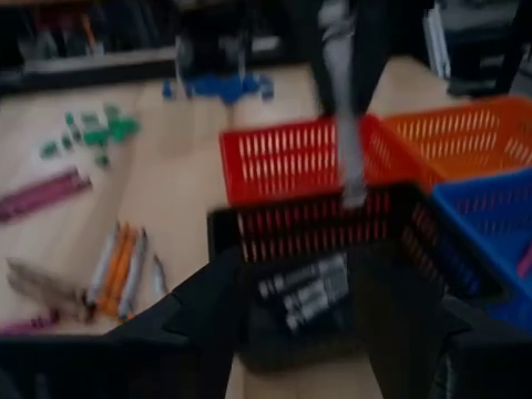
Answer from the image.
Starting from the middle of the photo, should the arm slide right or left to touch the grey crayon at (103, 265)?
left
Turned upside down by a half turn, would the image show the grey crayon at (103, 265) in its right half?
yes
